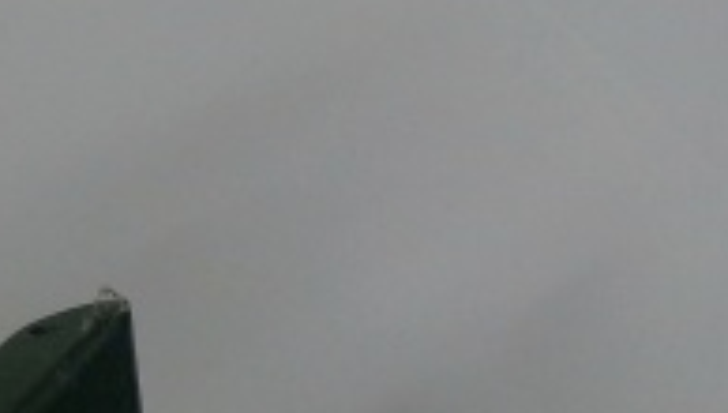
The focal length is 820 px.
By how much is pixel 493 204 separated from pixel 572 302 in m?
0.026

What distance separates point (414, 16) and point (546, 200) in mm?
58

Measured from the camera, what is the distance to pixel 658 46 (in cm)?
18.8

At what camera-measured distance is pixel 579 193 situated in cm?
16.7

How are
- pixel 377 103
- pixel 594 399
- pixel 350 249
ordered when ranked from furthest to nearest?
pixel 377 103, pixel 350 249, pixel 594 399

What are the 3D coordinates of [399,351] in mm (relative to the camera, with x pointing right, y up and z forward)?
(7, -27, 151)

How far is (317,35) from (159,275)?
6.9 cm

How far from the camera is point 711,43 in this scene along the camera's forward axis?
0.615 feet

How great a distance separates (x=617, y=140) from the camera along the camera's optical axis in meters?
0.174

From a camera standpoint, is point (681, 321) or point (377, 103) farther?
point (377, 103)

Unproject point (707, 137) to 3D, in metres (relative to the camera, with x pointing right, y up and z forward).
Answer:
(0.074, 0.015, 0.173)

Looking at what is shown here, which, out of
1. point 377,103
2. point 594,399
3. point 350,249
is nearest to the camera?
point 594,399

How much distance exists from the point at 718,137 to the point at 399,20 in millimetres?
77

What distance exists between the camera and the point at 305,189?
17.2cm

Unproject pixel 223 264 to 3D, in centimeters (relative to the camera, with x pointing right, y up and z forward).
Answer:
(-2.8, -1.2, 16.4)

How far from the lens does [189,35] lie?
0.649 ft

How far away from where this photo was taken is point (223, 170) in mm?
176

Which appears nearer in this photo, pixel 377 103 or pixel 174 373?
pixel 174 373

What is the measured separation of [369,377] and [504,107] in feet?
0.226

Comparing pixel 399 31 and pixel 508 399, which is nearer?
pixel 508 399

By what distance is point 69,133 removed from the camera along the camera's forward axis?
18.4 cm

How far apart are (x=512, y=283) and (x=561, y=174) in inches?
1.11

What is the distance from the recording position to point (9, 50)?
7.82 inches
